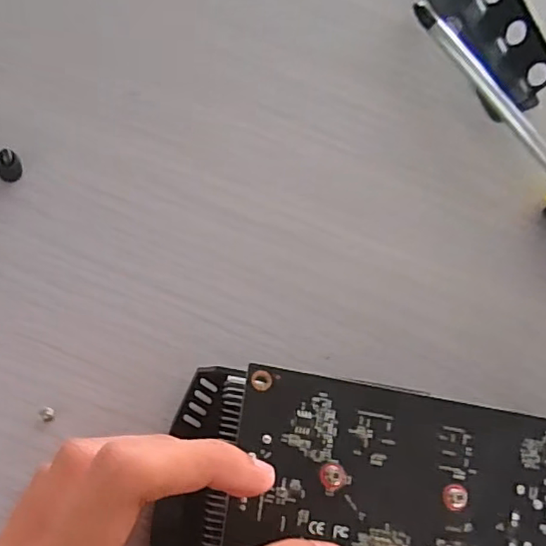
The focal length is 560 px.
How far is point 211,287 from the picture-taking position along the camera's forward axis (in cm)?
23.0

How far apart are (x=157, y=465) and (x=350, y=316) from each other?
12.7cm

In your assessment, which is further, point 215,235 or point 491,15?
point 491,15

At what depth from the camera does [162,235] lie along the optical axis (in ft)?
0.753

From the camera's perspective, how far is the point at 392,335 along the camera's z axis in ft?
0.828

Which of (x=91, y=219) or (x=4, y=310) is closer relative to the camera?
(x=4, y=310)

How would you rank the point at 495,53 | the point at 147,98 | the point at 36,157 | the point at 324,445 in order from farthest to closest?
the point at 495,53 > the point at 147,98 > the point at 36,157 > the point at 324,445

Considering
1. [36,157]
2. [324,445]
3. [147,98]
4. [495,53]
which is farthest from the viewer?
[495,53]

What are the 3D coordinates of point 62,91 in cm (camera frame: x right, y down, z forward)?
(-8.6, -7.2, 23.8)

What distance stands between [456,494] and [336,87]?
17.6 centimetres

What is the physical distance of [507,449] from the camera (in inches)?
8.20

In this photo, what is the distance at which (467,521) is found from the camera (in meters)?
0.194

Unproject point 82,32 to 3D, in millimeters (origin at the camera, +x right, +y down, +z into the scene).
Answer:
(-81, -98, 252)

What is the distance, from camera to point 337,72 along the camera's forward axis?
284 mm

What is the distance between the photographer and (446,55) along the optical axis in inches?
11.57

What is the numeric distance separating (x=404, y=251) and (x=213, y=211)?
83 mm

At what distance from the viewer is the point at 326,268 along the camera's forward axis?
0.251 metres

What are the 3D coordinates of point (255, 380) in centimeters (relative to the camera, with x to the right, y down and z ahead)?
(-0.6, 3.5, 18.5)

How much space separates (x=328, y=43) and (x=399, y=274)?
0.347ft

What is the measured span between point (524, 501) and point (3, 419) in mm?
185

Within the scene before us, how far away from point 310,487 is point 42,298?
0.120m

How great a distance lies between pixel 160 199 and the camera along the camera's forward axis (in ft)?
0.769
